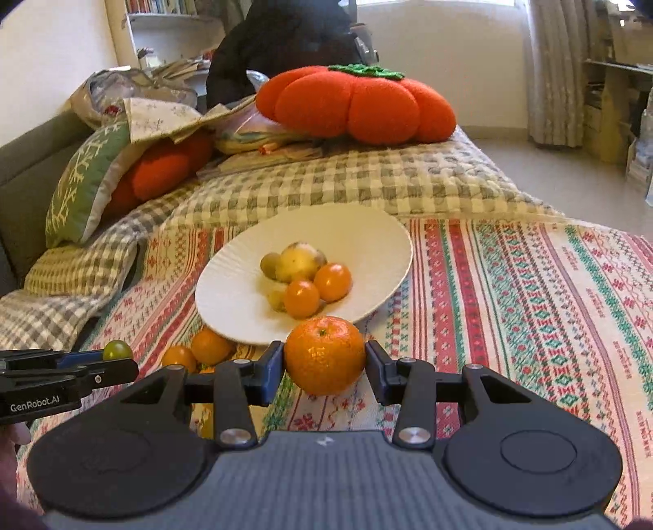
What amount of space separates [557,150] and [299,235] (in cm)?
222.1

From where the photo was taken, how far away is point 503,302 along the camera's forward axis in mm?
248

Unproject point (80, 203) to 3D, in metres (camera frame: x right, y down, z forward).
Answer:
(-0.451, -0.137, 0.416)

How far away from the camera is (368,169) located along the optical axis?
1.272 ft

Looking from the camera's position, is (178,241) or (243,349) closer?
(243,349)

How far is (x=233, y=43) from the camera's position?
0.928 metres

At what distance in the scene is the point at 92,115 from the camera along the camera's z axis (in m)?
0.655

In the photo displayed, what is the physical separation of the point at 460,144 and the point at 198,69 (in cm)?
125.3

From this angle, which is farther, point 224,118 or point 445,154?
point 224,118

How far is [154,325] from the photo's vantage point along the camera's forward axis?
0.329 m

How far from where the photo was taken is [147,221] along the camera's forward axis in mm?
488

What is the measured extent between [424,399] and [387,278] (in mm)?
184

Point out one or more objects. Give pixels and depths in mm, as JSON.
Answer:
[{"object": "tangerine", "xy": [324, 354], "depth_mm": 122}, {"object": "striped cloth", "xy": [530, 285], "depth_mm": 254}]

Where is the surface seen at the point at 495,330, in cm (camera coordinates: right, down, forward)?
(14.7, 4.5, 22.8)

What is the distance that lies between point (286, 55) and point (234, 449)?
1.225 meters

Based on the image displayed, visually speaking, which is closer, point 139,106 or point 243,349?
point 243,349

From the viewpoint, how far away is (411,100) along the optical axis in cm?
40.1

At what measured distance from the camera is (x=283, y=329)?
0.238 meters
